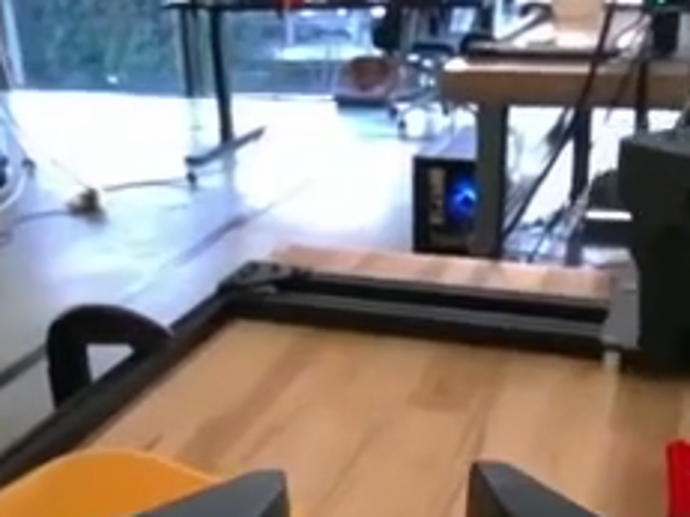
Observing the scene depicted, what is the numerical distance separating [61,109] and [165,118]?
62.9 cm

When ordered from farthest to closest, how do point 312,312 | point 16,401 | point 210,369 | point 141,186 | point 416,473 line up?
1. point 141,186
2. point 16,401
3. point 312,312
4. point 210,369
5. point 416,473

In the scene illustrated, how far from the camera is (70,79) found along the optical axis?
5.086 m

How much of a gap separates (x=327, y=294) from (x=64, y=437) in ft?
0.952

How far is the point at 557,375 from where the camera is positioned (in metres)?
0.697

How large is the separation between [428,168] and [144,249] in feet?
4.131

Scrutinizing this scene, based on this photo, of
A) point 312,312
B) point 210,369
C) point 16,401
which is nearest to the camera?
point 210,369

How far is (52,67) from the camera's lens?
509.5 cm

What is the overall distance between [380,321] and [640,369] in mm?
200

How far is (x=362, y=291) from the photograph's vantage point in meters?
0.830

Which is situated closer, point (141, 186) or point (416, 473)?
point (416, 473)

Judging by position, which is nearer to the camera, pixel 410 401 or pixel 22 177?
pixel 410 401

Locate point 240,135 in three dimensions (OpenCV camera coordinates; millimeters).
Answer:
(-510, -579, 4683)

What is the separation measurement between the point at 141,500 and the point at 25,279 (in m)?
2.993

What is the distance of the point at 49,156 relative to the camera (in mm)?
4602

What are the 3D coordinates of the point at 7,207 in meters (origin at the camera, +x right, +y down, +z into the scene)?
(-1.419, -0.211, 4.005)

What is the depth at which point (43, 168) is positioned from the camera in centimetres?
441.4

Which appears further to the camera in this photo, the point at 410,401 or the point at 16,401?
the point at 16,401

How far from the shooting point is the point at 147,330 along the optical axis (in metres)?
0.714

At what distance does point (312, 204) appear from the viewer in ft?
12.701

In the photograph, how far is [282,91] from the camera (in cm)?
483.9

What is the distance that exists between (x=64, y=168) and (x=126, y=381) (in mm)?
3947

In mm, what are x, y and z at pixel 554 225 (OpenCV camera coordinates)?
(574, -86, 2743)
